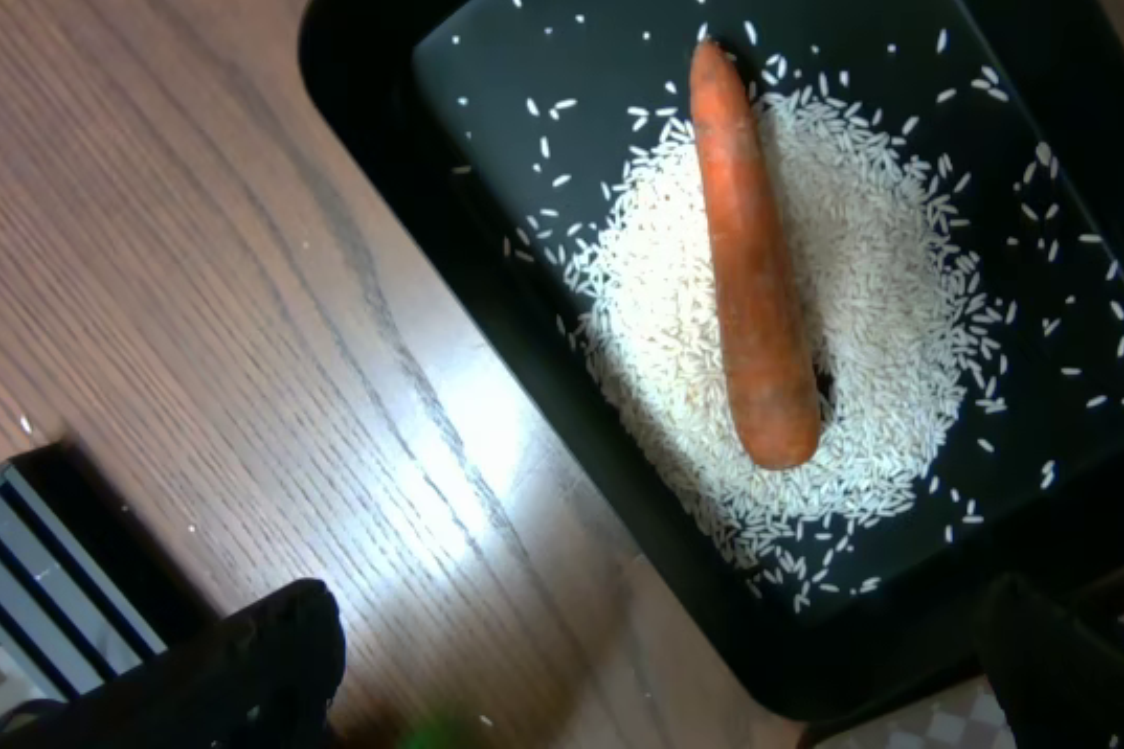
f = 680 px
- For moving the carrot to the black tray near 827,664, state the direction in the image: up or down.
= down
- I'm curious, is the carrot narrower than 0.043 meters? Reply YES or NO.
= YES
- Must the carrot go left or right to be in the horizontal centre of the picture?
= left
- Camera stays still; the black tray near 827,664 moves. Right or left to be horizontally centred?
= left
